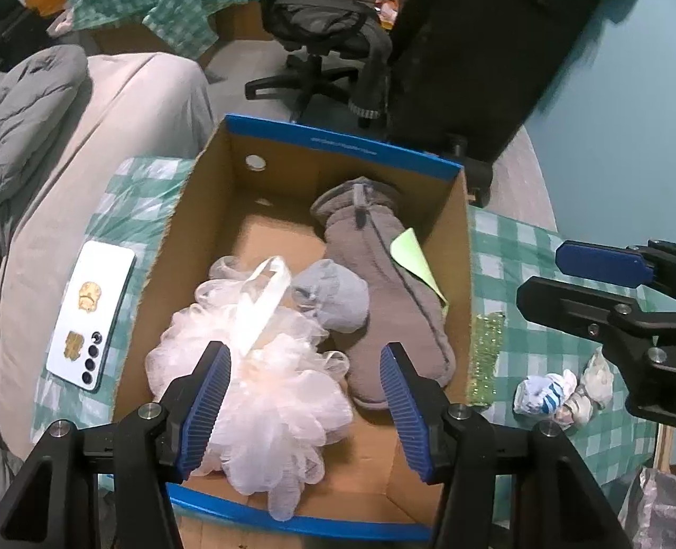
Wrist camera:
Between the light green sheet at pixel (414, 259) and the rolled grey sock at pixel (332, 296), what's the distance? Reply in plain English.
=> approx 8.0 cm
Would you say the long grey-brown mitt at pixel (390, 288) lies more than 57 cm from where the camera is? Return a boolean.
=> false
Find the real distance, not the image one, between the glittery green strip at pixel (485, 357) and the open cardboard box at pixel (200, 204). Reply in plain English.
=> 30.1 cm or so.
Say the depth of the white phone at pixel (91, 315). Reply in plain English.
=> Roughly 25.0 cm from the viewpoint.
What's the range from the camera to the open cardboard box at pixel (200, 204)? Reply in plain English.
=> Roughly 24.0 cm from the viewpoint.
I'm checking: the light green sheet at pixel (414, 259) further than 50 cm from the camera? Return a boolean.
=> false
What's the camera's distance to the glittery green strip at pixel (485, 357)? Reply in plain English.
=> Its depth is about 29.8 cm.
